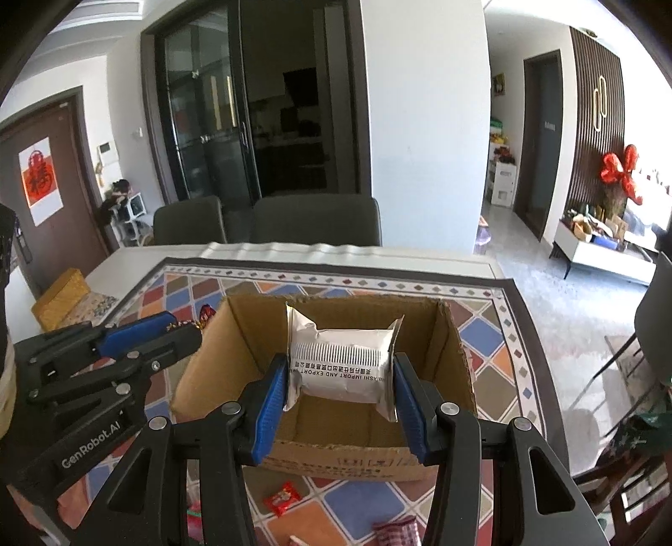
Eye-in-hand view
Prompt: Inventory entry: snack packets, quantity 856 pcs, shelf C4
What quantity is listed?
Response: 856 pcs

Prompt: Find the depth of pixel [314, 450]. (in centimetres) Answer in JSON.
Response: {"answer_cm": 14.1}

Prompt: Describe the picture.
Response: A black gripper with blue pads holds a white packet over an open cardboard box on a table with a colourful diamond pattern, in a bright home.

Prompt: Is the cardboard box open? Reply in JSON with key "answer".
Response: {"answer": "yes"}

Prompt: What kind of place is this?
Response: inside a home

